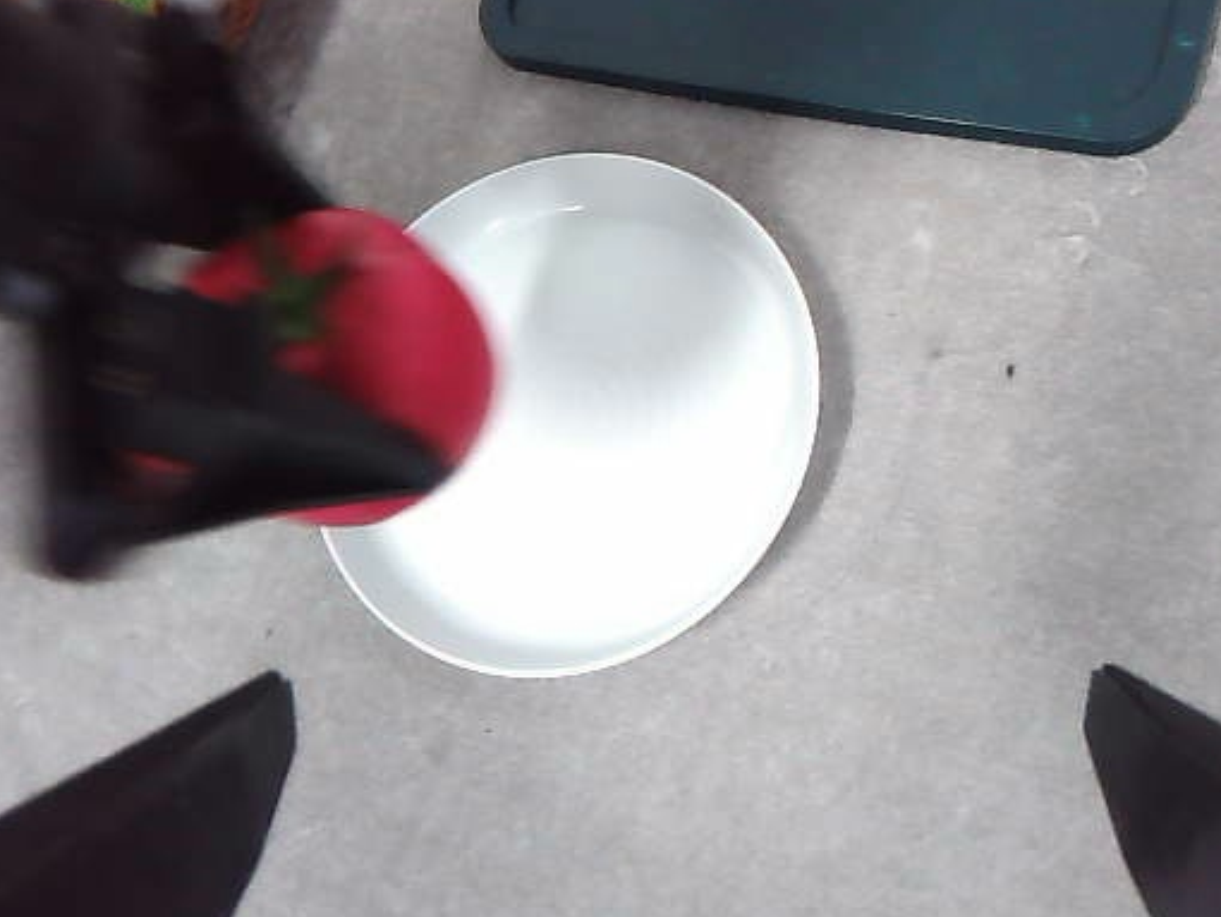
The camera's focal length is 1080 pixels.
Input: In the real world, how wide is the tomato seen at column 374, row 322?
Output: 4.2 centimetres
Input: I need the length of the tomato seen at column 374, row 322.
Output: 6.5 centimetres
Input: Which is nearest the camera out of the tomato seen at column 374, row 322 and the plate seen at column 630, row 482?
Output: The tomato
